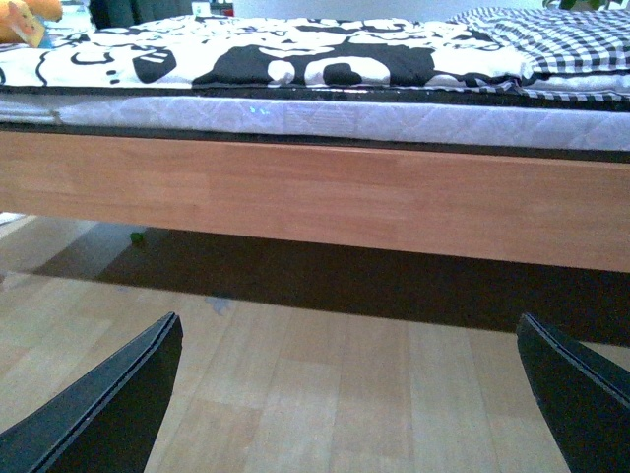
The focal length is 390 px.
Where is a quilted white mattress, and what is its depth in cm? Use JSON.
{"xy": [519, 127], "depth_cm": 55.6}
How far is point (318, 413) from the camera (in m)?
0.673
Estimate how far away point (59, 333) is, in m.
0.845
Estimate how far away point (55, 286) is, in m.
0.983
